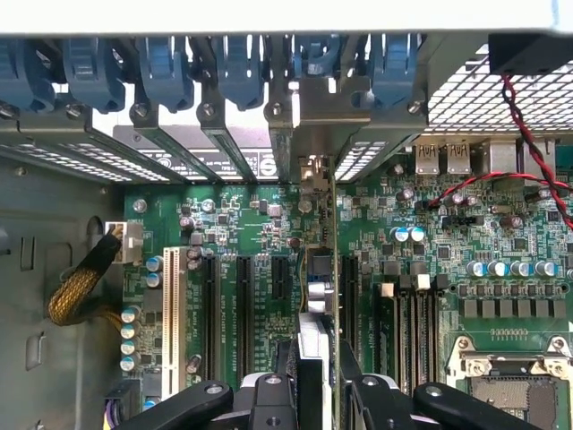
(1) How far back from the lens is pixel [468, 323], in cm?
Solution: 20.8 cm.
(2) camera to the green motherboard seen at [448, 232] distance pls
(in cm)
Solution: 21.2 cm.
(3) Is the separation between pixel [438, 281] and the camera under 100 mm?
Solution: No.
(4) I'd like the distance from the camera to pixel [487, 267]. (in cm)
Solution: 20.9 cm.
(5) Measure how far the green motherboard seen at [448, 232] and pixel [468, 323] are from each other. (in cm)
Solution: 5.6 cm.
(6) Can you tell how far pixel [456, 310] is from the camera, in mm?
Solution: 209 mm.
